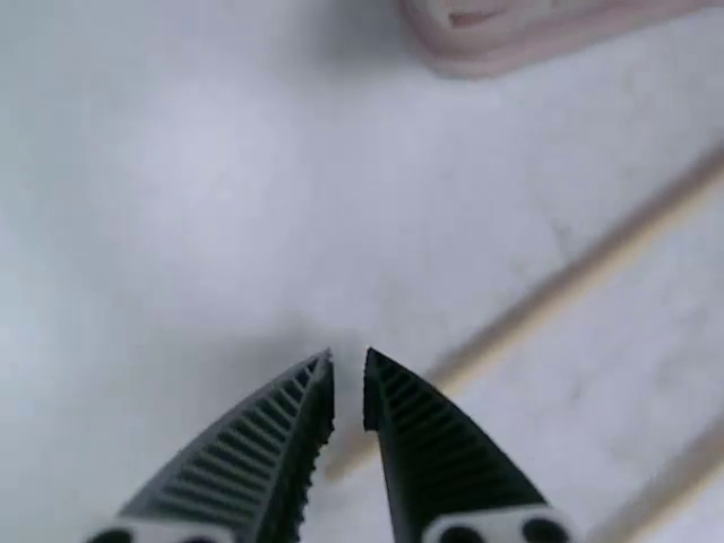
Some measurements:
Looking at this photo, what's the depth of point (307, 41) in inches? Answer in a sentence. Its depth is about 5.0 in.
Determine whether point (200, 34) is positioned at a distance of less than 2.2 in from the camera. No.
How far away from the viewer does the loose chopstick near (565, 283) sit in inches? Answer in a sentence. I'd estimate 4.9 in.
distance from camera to point (481, 260) in inches? Tell me briefly. Looks like 5.0 in.
Depth estimate for point (162, 218), please. In inches, please. Tell me briefly. 5.7 in.
Would point (224, 86) be more than 10 in from the camera in this shot? No.
Less than 3 in between the lens and point (420, 83)? No.
